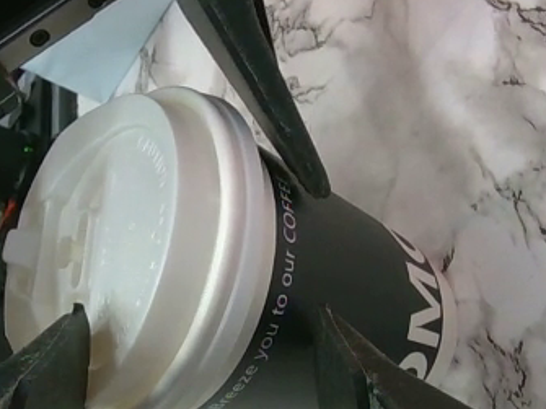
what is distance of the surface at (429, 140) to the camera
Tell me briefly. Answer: 0.241 m, roughly.
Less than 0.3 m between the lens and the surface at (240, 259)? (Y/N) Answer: Y
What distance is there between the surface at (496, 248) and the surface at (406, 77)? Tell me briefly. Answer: Best guess: 0.084 m.
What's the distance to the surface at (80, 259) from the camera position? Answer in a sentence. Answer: It's about 0.159 m away.
